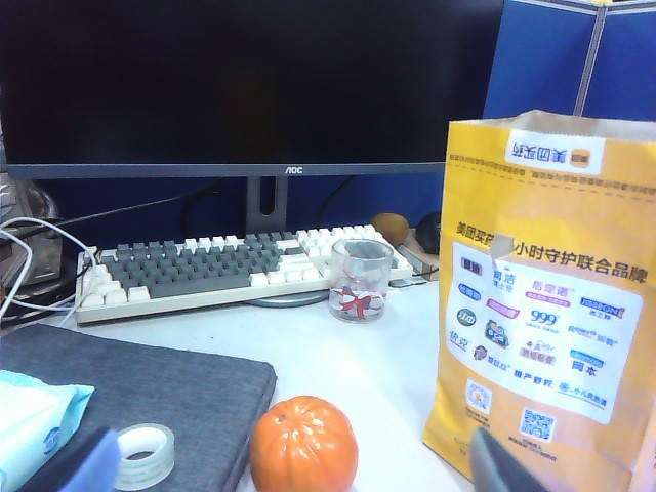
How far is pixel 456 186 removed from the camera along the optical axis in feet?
0.999

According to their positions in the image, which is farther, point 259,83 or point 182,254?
point 182,254

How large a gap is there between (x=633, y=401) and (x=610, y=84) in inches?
31.20

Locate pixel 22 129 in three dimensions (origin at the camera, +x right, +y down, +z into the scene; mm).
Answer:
(-313, -117, 463)

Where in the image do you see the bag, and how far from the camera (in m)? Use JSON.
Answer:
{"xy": [549, 306], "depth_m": 0.272}

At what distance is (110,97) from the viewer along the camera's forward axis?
1.595 feet

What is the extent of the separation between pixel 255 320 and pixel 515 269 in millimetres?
368

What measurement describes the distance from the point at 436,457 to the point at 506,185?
0.244 metres

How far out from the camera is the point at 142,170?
52.7 centimetres

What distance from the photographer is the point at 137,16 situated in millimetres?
469

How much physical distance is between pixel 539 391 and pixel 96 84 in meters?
0.487

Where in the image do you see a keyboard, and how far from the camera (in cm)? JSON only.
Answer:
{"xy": [226, 270], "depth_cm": 60.7}

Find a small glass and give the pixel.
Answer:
(359, 278)

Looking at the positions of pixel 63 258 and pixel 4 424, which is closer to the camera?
pixel 4 424

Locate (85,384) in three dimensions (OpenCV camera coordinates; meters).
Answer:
(-0.217, 0.119, 0.405)

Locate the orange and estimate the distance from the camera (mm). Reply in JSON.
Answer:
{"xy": [302, 447], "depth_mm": 305}

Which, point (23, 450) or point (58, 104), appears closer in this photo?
point (23, 450)

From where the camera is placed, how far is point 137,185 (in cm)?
66.6

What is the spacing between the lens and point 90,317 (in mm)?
521

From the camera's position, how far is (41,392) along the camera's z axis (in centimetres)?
34.1

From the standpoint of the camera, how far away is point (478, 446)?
0.296 feet

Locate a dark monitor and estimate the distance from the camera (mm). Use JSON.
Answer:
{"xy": [237, 88], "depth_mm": 537}
